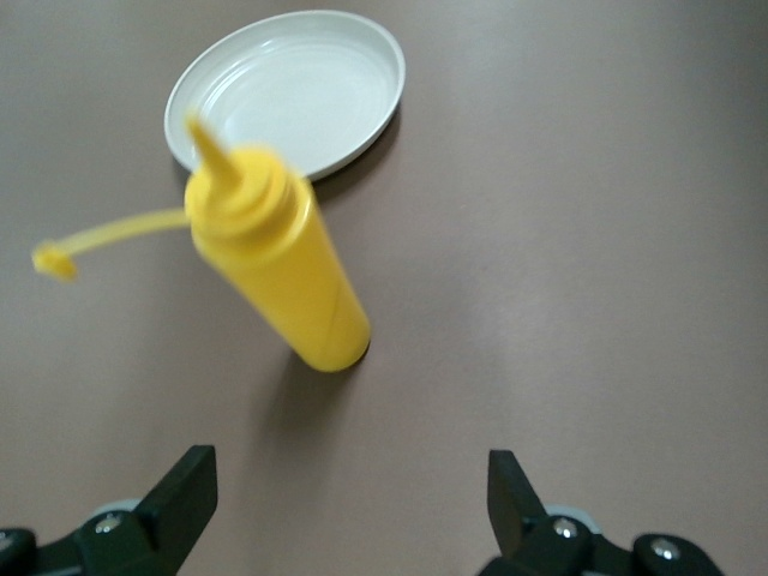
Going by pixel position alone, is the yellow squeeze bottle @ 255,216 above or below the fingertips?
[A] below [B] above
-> B
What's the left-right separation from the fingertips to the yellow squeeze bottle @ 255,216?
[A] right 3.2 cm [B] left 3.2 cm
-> B
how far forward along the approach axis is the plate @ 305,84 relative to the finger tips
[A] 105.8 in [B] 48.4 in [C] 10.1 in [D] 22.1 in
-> C
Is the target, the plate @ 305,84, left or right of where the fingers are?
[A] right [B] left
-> B
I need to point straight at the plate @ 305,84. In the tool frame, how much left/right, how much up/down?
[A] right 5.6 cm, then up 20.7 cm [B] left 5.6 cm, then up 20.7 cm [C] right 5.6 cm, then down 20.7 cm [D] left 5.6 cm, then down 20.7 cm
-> B
